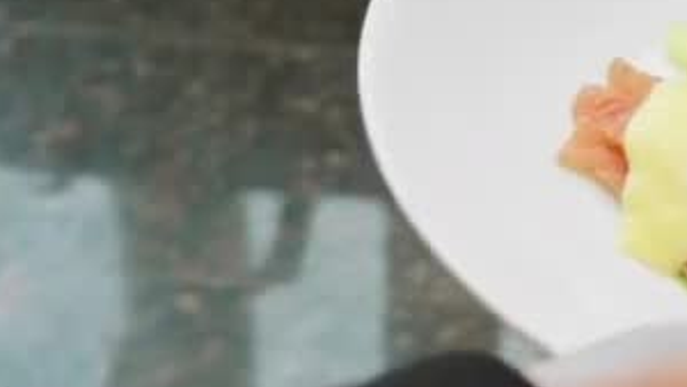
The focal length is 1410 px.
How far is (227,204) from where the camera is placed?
42.9 inches

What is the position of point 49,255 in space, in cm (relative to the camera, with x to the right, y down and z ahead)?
(-22, 5, 107)

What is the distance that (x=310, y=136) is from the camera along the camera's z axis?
1.13m

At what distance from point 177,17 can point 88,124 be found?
134mm

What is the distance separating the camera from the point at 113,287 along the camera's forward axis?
3.44ft

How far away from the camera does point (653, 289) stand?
58cm

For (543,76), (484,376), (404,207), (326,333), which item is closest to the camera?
(484,376)

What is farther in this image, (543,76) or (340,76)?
(340,76)

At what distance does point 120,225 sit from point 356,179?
0.59 ft

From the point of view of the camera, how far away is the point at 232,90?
3.81ft

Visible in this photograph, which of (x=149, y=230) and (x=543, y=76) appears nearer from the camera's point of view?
(x=543, y=76)

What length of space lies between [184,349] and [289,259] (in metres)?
0.10

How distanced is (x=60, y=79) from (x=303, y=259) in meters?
0.27

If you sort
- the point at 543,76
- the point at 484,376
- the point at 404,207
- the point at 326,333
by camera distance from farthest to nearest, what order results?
the point at 326,333 > the point at 543,76 > the point at 404,207 > the point at 484,376

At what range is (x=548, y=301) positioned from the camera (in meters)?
0.53

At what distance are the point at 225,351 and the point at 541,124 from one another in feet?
1.45

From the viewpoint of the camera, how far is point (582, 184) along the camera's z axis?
0.61 m

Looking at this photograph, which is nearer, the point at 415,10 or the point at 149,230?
the point at 415,10

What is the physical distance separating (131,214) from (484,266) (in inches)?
23.4

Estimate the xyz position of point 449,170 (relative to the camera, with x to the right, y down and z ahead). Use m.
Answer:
(0.04, -0.01, 0.57)

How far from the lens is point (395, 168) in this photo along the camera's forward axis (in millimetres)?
546

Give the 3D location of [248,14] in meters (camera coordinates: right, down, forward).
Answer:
(-0.08, -0.15, 1.22)

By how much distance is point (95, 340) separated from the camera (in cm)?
102
